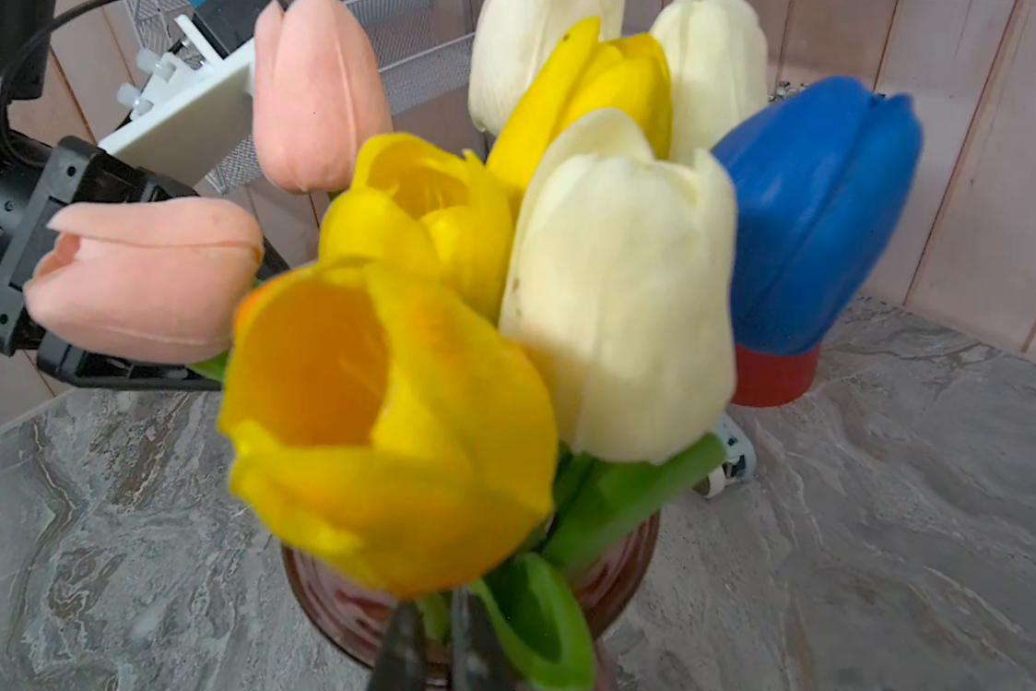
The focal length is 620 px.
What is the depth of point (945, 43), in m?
0.427
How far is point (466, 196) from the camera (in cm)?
10.5
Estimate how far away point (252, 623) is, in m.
0.373
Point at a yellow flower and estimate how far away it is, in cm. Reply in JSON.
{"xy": [452, 209], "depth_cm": 9.9}
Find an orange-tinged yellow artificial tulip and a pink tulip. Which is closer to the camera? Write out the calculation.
Orange-tinged yellow artificial tulip: at (593, 75), depth ≈ 10.8 cm
Pink tulip: at (316, 78), depth ≈ 14.6 cm
Comparison: 10.8 < 14.6
Closer to the camera: orange-tinged yellow artificial tulip
